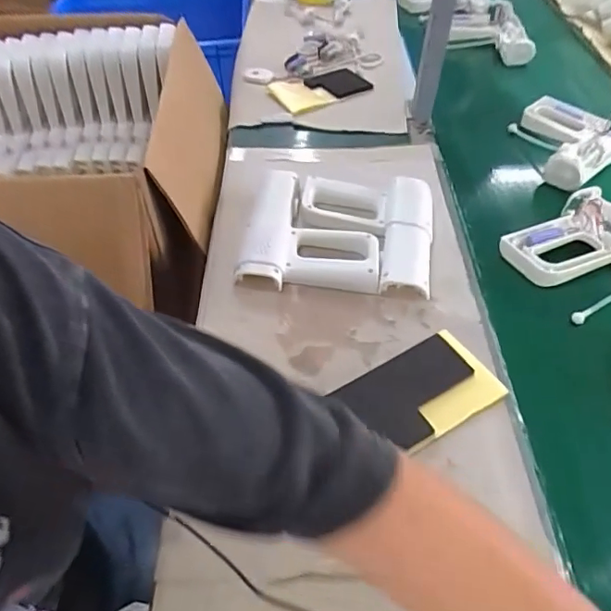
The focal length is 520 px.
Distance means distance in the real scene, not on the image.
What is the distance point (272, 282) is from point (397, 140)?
15.22 inches

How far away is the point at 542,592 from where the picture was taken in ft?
0.923

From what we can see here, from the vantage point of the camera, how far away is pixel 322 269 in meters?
0.652

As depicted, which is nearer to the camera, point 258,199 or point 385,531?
point 385,531

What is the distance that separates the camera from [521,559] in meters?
0.286

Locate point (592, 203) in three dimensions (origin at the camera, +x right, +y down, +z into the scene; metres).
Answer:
(0.400, -0.143, 0.731)

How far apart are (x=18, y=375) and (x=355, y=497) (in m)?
0.177

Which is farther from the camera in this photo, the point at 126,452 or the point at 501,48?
the point at 501,48

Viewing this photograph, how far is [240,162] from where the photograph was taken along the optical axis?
806mm

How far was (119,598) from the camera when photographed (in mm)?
560

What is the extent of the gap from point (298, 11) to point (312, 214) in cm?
74.8

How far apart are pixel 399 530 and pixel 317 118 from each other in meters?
0.750

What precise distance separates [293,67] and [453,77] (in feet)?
1.333

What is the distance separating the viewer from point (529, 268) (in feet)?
2.213

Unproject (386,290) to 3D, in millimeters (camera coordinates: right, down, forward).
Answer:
(99, -19, 642)

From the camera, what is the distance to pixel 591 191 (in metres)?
0.725

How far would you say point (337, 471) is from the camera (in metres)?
0.288

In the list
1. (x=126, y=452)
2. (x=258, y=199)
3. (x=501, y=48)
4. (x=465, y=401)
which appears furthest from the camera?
(x=501, y=48)

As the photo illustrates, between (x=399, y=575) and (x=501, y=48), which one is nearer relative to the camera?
(x=399, y=575)

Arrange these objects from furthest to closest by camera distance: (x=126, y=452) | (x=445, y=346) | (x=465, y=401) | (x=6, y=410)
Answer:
1. (x=445, y=346)
2. (x=465, y=401)
3. (x=126, y=452)
4. (x=6, y=410)

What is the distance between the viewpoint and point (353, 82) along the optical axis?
0.982 m

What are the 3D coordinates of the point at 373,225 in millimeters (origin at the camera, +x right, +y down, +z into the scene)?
(91, -107, 701)

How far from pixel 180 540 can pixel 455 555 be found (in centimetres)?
26.0
